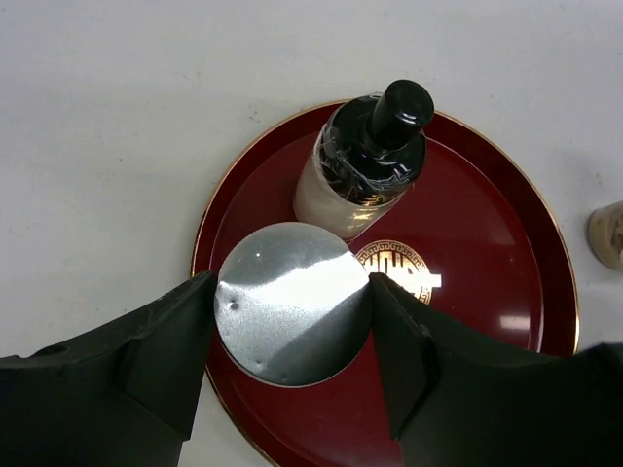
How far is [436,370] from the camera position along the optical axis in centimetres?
7.2

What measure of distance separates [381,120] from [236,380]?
19.2 cm

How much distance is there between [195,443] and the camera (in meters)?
0.252

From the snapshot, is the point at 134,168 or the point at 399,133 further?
the point at 134,168

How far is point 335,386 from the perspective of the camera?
27.4cm

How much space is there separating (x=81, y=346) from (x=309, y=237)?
82mm

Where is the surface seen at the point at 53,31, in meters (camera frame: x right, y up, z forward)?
(-0.204, 0.168, 0.304)

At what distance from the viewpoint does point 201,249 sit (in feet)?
0.866

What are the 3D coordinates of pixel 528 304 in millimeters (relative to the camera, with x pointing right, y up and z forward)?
(189, -55, 317)

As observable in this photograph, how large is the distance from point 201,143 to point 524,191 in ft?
0.902

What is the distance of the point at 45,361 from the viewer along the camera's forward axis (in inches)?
2.53

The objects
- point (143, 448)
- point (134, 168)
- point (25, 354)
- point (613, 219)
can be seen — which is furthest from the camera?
point (613, 219)

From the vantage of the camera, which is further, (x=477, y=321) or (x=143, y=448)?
(x=477, y=321)

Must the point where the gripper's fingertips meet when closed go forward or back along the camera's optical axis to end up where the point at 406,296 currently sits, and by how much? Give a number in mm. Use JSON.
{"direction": "back", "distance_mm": 36}

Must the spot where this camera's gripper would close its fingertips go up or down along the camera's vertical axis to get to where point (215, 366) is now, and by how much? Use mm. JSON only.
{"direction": "down", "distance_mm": 67}

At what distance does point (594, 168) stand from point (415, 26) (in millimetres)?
228

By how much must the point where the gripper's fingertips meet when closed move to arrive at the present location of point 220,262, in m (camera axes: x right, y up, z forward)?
(-0.057, 0.000, 0.129)

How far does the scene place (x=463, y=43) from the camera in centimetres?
38.2

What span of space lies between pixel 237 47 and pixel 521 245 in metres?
0.304

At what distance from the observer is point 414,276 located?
0.307 m

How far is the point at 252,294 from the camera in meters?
0.131

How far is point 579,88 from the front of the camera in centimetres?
39.7

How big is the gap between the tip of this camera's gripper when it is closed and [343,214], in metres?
0.095

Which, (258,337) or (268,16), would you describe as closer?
(258,337)

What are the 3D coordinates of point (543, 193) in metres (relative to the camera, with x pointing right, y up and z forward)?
(0.226, 0.043, 0.355)

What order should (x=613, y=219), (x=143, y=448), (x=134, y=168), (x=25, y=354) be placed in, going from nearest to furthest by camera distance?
(x=143, y=448) < (x=25, y=354) < (x=134, y=168) < (x=613, y=219)

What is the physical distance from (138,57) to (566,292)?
0.401 meters
